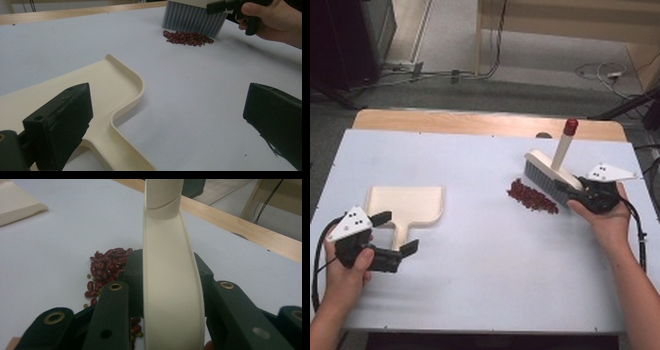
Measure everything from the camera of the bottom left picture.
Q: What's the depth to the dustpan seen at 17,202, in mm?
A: 290 mm.
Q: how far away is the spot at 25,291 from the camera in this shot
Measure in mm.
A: 163 mm.
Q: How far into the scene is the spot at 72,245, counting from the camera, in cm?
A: 21.6 cm.
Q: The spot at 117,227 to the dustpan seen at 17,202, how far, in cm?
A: 20.8 cm.
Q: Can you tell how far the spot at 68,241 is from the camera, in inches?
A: 8.7 in.
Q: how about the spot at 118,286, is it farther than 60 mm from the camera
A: Yep.
